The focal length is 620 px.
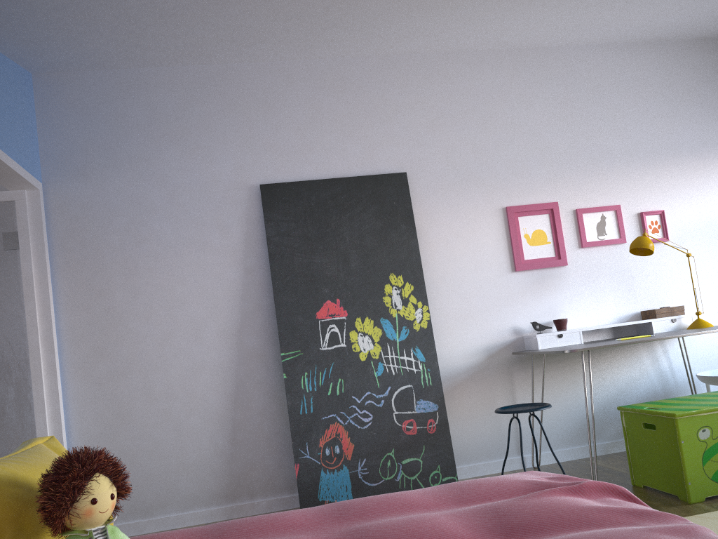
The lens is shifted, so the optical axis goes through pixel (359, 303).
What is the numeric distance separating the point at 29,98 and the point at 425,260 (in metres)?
2.60

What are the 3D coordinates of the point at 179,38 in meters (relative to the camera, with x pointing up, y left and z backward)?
(1.43, 0.97, -3.35)

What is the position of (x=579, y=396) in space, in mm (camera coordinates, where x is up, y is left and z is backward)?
(-621, -1472, -4144)

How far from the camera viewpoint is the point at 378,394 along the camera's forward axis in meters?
3.76

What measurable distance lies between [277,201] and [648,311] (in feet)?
8.42

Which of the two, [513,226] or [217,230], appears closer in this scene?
[217,230]

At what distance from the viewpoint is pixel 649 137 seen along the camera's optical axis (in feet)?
14.5

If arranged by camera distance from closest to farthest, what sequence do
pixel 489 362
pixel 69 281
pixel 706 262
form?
pixel 69 281
pixel 489 362
pixel 706 262

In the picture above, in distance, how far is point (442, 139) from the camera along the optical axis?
4165mm

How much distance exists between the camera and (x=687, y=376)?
4162 mm

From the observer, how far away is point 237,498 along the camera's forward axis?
3.74 metres

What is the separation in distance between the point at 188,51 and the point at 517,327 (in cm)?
266

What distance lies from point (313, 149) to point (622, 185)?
2.17 m

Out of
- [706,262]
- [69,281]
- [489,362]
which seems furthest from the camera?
[706,262]

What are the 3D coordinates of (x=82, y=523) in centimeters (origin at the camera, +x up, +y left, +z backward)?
(-44, 55, -123)

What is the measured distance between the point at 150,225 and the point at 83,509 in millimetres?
2831

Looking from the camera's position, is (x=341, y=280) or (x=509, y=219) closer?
(x=341, y=280)

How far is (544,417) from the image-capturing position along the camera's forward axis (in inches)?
161

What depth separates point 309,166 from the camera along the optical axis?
400 cm

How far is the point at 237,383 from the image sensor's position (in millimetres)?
3807

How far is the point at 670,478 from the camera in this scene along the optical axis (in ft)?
9.77

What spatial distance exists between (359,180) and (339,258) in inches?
21.3

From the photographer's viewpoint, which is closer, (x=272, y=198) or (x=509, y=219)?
(x=272, y=198)
